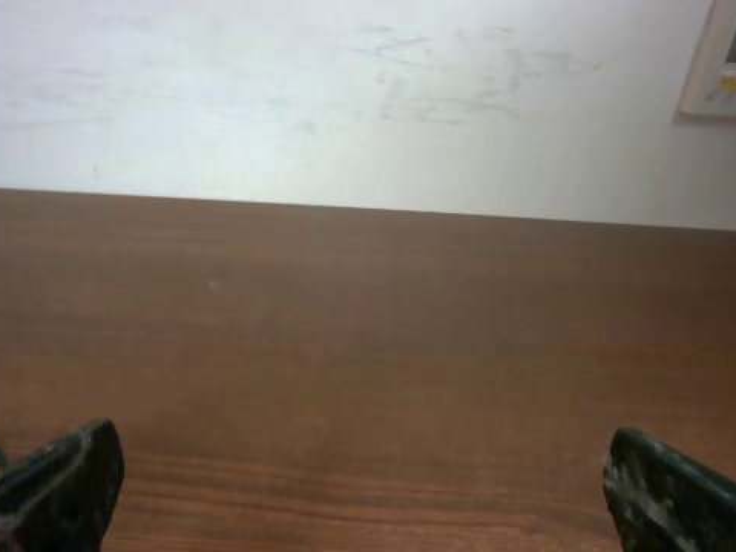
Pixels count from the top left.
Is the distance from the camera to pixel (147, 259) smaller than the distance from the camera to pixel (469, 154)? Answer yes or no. yes
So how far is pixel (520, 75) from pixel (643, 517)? 540 millimetres
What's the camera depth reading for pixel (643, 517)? 84 millimetres
